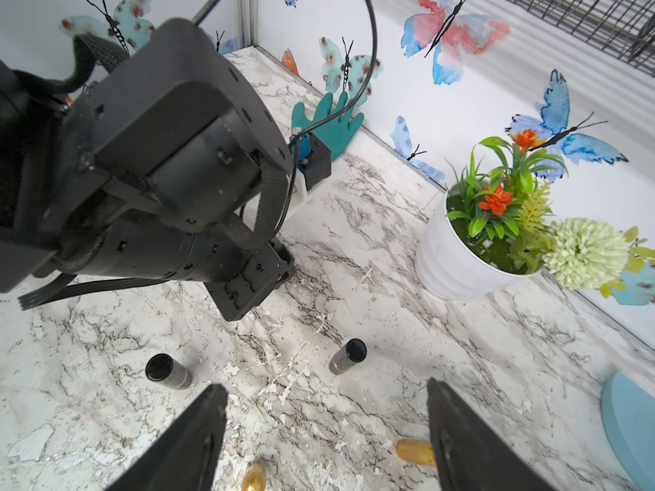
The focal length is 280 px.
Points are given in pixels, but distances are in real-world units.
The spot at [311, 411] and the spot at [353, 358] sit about 88mm from each other.
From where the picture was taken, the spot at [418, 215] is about 461mm away.
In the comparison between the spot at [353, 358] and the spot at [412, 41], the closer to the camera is the spot at [353, 358].
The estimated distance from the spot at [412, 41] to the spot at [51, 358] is 602mm.
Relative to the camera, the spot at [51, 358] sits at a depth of 260mm.
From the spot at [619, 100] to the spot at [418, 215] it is 261mm.
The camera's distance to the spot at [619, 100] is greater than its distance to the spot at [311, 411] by 49mm.
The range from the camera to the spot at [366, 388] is 311mm.
